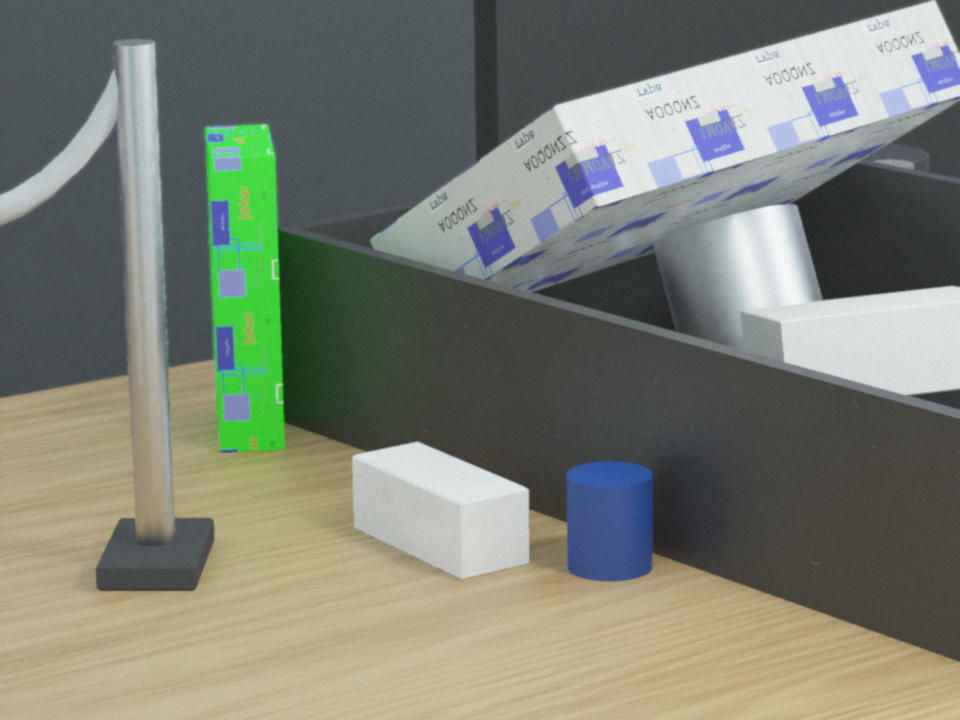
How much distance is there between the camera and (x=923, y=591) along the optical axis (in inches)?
58.84

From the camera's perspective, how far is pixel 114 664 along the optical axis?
1.498m

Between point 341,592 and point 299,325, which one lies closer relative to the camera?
point 341,592

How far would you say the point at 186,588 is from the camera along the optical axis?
159.6cm

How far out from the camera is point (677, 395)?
1607 mm

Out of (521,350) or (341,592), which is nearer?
(341,592)

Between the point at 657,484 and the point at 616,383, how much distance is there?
58mm

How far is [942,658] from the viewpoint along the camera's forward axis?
148.9 cm

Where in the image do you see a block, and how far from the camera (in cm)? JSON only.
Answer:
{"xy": [441, 510], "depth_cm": 161.2}

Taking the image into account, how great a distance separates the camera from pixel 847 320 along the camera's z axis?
5.681 feet

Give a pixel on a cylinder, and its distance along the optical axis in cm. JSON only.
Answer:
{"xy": [609, 521], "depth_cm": 159.4}

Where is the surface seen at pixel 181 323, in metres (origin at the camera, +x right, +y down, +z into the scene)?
(-0.493, -0.060, 5.147)

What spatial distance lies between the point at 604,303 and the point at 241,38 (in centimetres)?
315.5

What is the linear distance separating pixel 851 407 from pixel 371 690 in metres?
0.270

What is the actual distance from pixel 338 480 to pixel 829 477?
35.2cm

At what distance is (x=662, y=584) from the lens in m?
1.597

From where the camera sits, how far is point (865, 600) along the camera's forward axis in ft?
5.008

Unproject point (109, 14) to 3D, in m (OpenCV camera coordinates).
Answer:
(-0.587, -0.548, 4.939)
